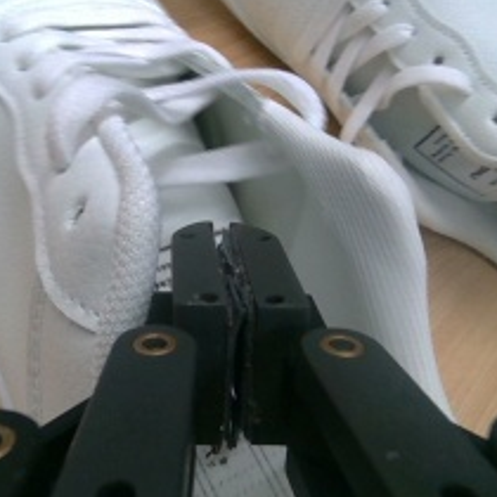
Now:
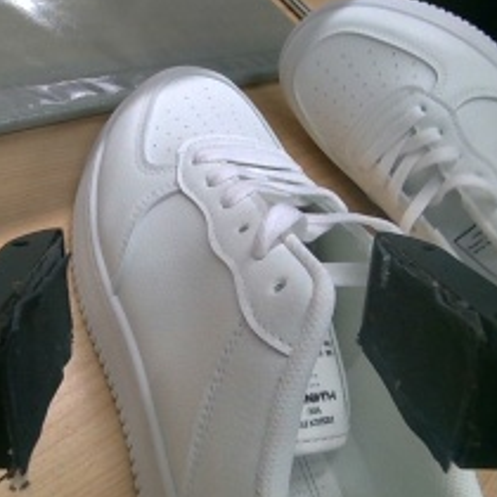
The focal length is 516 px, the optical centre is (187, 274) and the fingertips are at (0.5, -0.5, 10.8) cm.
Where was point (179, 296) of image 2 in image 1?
[4, 246]
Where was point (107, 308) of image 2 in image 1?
out of view
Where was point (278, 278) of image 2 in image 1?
[77, 199]
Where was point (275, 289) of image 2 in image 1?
[73, 220]
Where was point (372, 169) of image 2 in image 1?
[308, 63]
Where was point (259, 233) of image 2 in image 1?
[52, 129]
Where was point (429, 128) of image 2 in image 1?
[370, 1]
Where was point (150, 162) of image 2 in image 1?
out of view
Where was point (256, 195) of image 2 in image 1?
[85, 70]
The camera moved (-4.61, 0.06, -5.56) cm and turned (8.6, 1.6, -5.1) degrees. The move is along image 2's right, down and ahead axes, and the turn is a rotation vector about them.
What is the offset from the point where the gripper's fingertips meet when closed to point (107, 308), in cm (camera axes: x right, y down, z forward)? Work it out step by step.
In image 1: out of view, so can't triangulate
Depth by eye: about 19.8 cm
Right of the camera = (x - centre x) * depth / focal length = (107 - 187) * 19.8 / 516 = -3.1 cm
Down from the camera = (y - centre y) * depth / focal length = (308 - 274) * 19.8 / 516 = 1.3 cm
From the fingertips = (right, down, depth) - fingertips = (-3.1, 1.3, 19.8) - (0.5, -0.5, 10.8) = (-3.6, 1.8, 9.0) cm
Would the fingertips close on that exact spot? no
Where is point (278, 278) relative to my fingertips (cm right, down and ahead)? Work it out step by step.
In image 1: (77, 199)
Lens distortion: small
Corrected for the turn = (77, 199) rotated by (-8.6, -1.6, 5.1) degrees = (67, 267)
Parallax in x = 67 - 278 = -211 px
Pixels from centre = 67 - 187 = -120 px
Depth = (focal length * move right - pixels from centre * move ahead) / parallax = (516 * (-4.61) - (-120) * (-5.56)) / (-211) = (-2378.76 - 667.2) / (-211) = -3045.96 / (-211) = 14.4 cm
Right of the camera = (x - centre x) * depth / focal length = (278 - 187) * 14.4 / 516 = 2.5 cm
Down from the camera = (y - centre y) * depth / focal length = (278 - 274) * 14.4 / 516 = 0.1 cm
From the fingertips = (right, down, depth) - fingertips = (2.5, 0.1, 14.4) - (0.5, -0.5, 10.8) = (2.0, 0.6, 3.6) cm
Would the fingertips close on that exact spot? no
